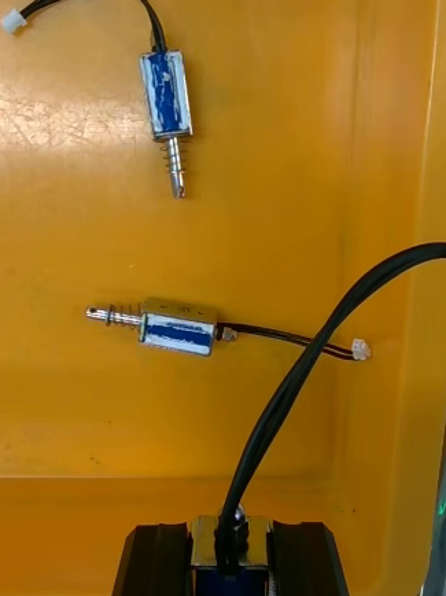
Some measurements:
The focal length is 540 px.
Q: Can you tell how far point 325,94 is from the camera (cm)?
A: It's 20.9 centimetres away.
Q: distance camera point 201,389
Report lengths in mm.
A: Depth: 240 millimetres.
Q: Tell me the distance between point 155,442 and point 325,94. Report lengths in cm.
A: They're about 16.6 centimetres apart.
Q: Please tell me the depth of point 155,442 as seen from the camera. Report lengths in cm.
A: It's about 24.6 centimetres away.
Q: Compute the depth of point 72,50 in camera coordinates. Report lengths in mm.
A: 203 millimetres or so.
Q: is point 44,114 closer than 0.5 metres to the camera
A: Yes
